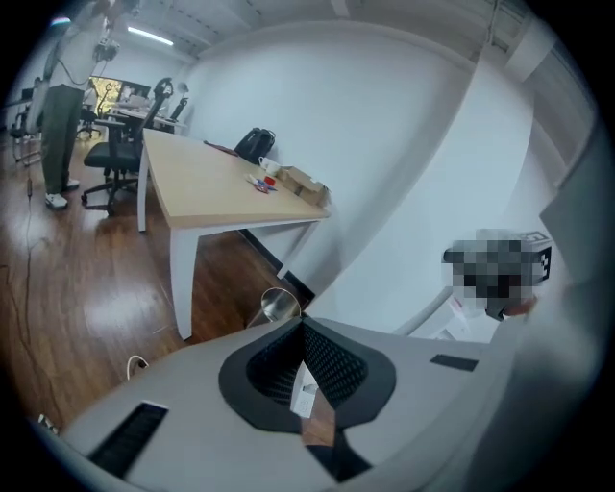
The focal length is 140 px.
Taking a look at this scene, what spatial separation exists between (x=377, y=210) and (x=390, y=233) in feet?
0.945

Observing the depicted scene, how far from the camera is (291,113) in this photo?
106.3cm

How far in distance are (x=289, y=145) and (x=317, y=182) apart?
58.4 centimetres

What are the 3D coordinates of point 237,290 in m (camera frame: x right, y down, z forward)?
(-0.490, 0.362, 0.991)

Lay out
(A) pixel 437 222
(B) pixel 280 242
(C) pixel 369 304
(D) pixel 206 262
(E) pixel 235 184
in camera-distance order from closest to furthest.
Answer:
(E) pixel 235 184
(A) pixel 437 222
(C) pixel 369 304
(D) pixel 206 262
(B) pixel 280 242

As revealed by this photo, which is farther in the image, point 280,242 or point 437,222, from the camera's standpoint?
point 280,242

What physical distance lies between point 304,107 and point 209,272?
1.587 meters

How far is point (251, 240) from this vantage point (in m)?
1.508

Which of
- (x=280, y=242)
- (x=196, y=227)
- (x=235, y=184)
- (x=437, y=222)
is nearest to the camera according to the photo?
(x=196, y=227)

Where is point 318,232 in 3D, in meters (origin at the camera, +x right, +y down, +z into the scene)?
(0.117, -0.081, 1.167)

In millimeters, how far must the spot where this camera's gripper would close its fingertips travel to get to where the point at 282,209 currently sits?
495

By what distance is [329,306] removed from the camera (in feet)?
3.143

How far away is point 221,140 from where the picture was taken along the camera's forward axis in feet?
4.936

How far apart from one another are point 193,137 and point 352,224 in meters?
2.932

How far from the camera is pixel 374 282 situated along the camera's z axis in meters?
0.799

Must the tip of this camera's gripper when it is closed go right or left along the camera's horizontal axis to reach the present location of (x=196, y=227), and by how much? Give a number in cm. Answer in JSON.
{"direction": "left", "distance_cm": 24.6}

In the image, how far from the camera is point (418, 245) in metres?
0.661

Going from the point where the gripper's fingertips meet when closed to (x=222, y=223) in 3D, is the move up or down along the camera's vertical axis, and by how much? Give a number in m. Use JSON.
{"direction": "up", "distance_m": 0.098}

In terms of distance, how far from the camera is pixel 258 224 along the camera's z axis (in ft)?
1.523

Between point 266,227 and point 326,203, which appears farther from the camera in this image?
point 266,227

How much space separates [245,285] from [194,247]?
844mm

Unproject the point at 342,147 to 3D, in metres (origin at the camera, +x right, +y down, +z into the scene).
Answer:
(0.289, -0.710, 0.957)

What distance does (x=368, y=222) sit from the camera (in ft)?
3.230

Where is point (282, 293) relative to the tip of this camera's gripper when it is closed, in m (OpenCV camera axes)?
(-0.136, 0.260, 0.735)

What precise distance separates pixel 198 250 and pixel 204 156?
78.2 cm

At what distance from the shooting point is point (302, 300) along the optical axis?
1.275m
